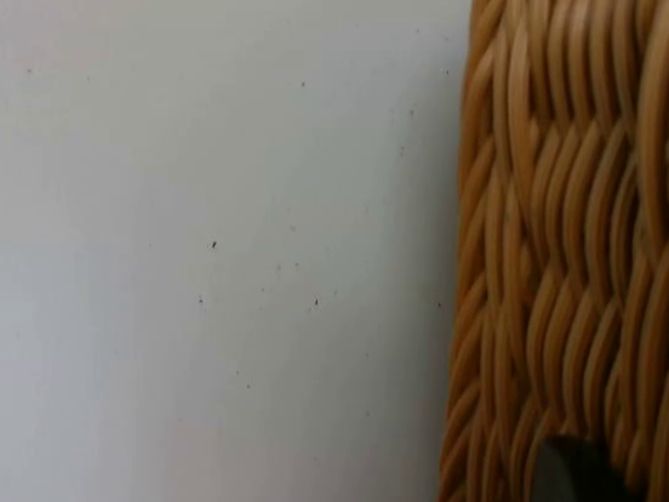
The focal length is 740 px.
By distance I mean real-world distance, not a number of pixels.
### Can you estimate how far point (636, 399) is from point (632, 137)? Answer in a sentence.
I get 39 millimetres.

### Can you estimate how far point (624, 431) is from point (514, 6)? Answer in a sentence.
I get 74 millimetres.

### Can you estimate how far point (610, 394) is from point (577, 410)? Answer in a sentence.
I get 10 millimetres.

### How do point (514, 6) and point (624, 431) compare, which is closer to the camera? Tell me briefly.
Looks like point (624, 431).

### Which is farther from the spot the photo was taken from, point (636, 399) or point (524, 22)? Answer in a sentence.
Point (524, 22) is the more distant one.

